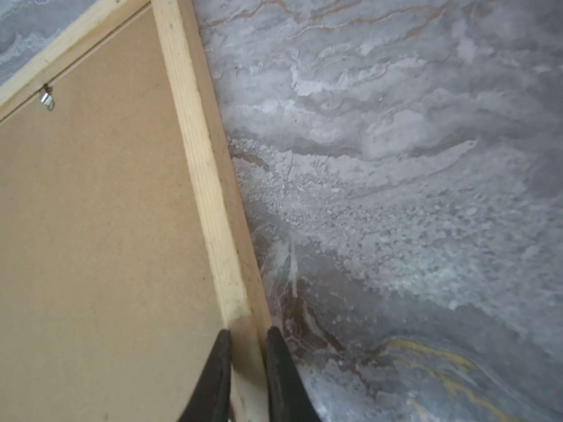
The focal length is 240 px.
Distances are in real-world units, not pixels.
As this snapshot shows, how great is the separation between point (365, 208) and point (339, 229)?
14mm

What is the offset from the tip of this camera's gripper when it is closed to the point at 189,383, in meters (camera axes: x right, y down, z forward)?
(-0.030, 0.029, 0.016)

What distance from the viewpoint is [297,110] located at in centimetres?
11.4

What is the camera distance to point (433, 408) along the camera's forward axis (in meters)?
0.10

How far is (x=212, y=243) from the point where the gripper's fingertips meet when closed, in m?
0.04

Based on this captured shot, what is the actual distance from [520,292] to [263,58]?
136 mm

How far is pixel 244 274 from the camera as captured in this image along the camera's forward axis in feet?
0.31

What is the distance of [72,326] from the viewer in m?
0.13

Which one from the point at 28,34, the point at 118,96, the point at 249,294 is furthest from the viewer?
the point at 28,34

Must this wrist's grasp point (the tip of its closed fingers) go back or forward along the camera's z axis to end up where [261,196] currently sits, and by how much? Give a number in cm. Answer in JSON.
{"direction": "forward", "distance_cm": 2.2}

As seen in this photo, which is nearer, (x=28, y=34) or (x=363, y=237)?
(x=363, y=237)

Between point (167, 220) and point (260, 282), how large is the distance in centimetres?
5.7

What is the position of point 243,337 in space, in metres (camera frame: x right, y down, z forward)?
(-0.015, 0.046, 0.091)

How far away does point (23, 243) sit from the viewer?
0.14 meters

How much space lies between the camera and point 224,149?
11.4cm

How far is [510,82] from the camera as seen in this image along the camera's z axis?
0.318 feet

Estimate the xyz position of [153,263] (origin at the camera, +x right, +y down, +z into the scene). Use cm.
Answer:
(-6.8, 2.6, 11.8)

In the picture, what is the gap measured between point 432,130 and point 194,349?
137 millimetres

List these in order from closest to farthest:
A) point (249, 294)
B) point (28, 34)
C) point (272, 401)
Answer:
point (272, 401)
point (249, 294)
point (28, 34)

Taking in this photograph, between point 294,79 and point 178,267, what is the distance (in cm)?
10.4

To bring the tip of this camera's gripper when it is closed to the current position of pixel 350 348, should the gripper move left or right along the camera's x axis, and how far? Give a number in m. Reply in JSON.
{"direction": "right", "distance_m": 0.043}

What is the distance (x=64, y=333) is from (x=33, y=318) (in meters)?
0.03

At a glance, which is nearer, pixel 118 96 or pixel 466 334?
pixel 466 334

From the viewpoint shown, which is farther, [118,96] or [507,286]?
[118,96]

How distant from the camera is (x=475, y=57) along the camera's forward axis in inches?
3.92

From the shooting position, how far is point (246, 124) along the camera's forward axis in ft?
0.39

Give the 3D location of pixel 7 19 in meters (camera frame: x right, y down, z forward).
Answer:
(-0.245, -0.162, 0.175)
